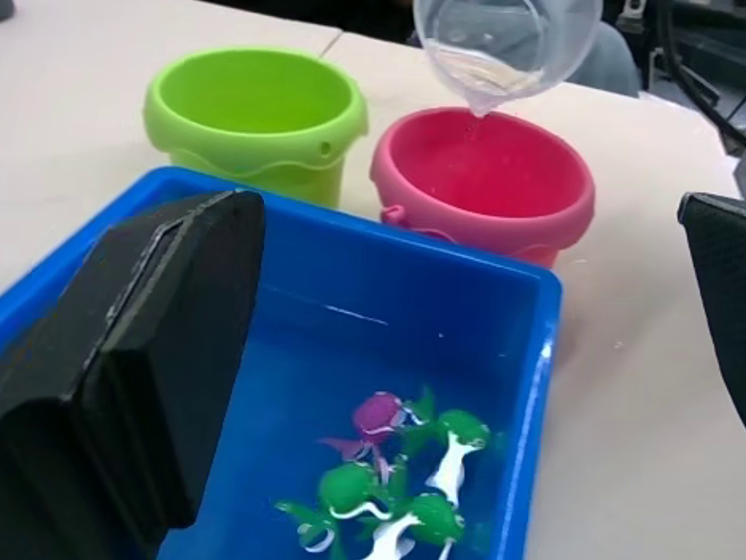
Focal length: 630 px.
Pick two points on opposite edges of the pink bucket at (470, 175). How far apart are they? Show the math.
Real span ≈ 11.0 cm
Opposite edges: (378, 149), (594, 210)
Apparent span = √((594 - 378)² + (210 - 149)²) = 224 px
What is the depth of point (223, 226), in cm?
7.9
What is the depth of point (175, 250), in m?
0.069
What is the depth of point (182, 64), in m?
0.352
